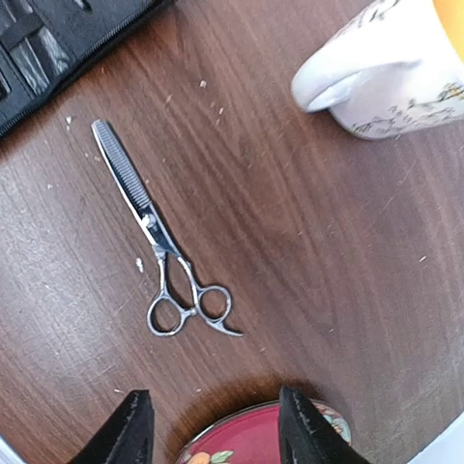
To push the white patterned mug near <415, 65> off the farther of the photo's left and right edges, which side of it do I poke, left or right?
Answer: right
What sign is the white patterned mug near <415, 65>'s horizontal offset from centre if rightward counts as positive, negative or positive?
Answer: positive
